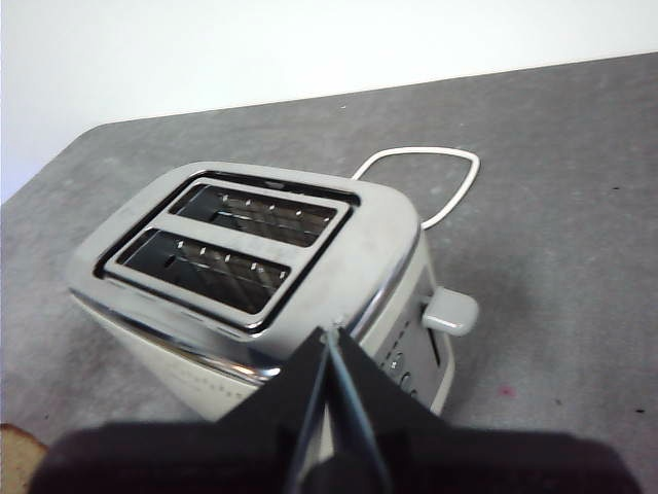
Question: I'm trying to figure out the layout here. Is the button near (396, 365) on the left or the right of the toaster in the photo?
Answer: Right.

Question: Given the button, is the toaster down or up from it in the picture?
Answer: Up.

